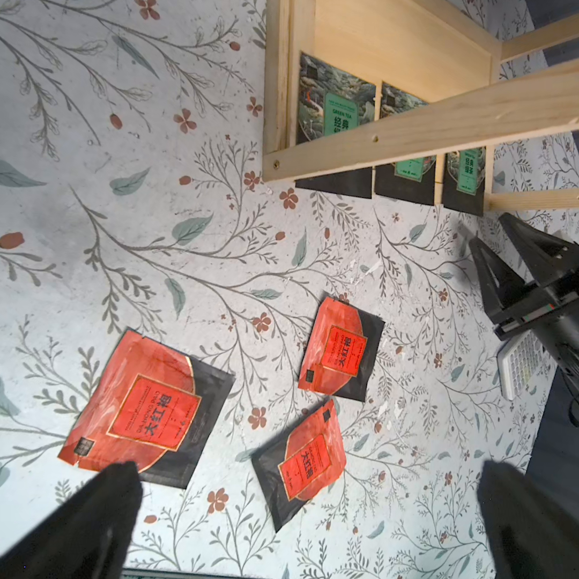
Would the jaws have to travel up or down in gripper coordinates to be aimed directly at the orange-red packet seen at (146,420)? Down
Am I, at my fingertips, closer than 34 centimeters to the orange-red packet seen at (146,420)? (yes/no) Yes
